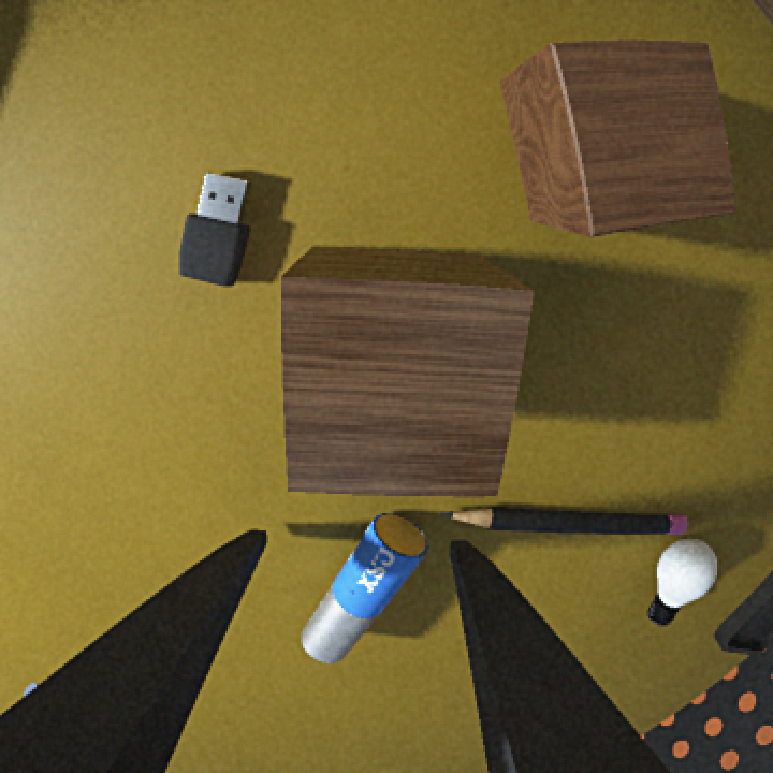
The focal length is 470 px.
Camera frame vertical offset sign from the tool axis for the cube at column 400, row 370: up
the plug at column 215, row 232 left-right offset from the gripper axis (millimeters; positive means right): -34
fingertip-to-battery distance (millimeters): 16
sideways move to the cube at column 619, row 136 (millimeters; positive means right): 58
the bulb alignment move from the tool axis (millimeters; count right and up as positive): 131, -24
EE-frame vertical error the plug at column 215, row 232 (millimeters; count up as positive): 100
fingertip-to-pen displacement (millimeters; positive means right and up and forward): 77, 5, 3
